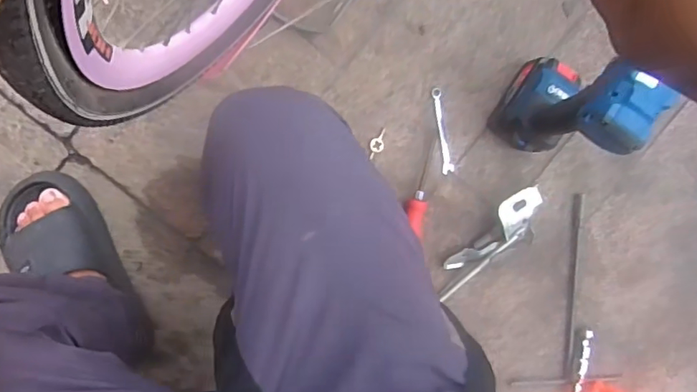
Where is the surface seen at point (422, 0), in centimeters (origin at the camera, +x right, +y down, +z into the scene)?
(9.5, -25.0, 69.1)

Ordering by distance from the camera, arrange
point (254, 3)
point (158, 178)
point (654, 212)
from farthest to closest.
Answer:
point (654, 212) > point (158, 178) > point (254, 3)

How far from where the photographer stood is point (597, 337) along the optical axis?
76.9 centimetres

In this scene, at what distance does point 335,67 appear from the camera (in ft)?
2.25

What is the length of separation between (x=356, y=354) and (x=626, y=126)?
315 mm

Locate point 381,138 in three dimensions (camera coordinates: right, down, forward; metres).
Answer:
(0.042, -0.075, 0.701)

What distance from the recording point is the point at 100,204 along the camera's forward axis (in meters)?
0.67

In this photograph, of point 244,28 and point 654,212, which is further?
point 654,212

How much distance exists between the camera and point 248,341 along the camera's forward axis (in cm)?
41.0

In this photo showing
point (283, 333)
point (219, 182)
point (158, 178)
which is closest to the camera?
point (283, 333)

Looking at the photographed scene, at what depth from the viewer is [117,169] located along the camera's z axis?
2.190ft

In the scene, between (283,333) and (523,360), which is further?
(523,360)

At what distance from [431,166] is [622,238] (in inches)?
11.48

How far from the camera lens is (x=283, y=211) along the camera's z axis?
1.407 feet

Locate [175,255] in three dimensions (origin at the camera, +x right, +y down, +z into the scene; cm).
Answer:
(-21.9, 7.6, 67.9)

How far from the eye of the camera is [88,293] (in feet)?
1.77

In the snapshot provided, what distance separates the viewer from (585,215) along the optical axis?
74.2 cm

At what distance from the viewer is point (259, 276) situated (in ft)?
1.39

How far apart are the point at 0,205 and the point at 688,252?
0.90 meters

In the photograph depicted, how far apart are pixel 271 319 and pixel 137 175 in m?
0.35

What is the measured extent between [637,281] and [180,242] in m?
0.63

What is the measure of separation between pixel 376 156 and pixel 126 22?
35.0 cm
